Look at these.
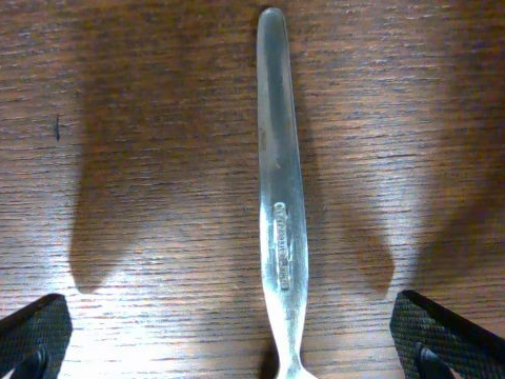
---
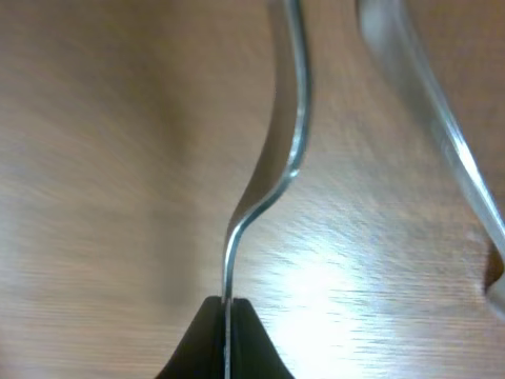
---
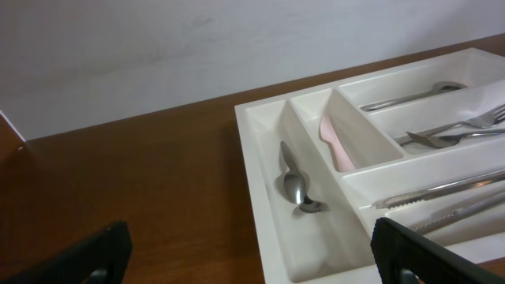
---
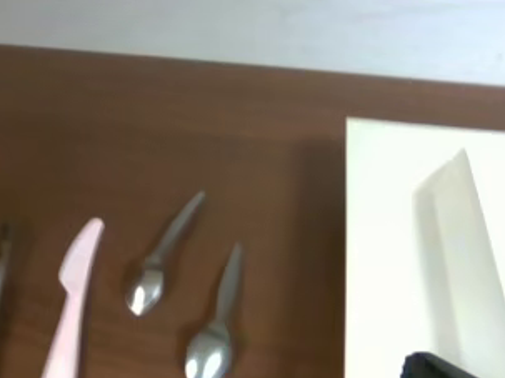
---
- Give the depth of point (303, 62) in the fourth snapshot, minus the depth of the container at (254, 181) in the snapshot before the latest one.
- 364 millimetres.
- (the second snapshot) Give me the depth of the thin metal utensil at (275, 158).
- Around 127 millimetres.
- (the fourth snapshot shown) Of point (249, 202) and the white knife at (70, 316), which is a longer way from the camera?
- Point (249, 202).
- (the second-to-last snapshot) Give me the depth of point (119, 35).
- Around 531 millimetres.
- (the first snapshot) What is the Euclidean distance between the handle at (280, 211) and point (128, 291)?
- Around 53 millimetres.
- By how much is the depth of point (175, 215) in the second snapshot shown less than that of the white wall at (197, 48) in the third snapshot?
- 426 millimetres.
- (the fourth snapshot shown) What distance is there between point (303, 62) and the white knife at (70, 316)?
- Around 415 millimetres.
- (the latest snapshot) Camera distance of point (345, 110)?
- Around 588 millimetres.
